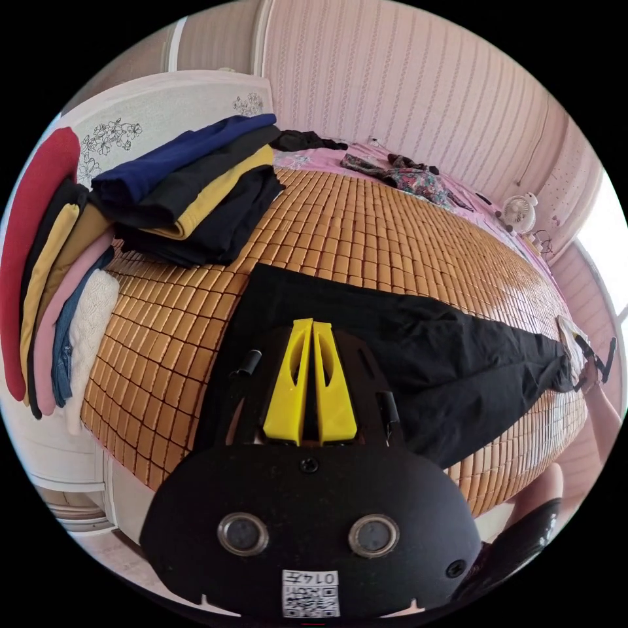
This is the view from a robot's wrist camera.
In camera coordinates, pixel column 207, row 205 has a depth of 19.4 cm.
The photo places pixel column 404, row 412 at a depth of 18.1 cm.
From where the picture was taken, pixel column 413, row 400 is about 18.8 cm away.
From the look of it, pixel column 443, row 432 is 16.7 cm from the camera.
The distance from the camera to pixel column 307, row 167 exceeds that to pixel column 218, row 394 by 38.5 cm.
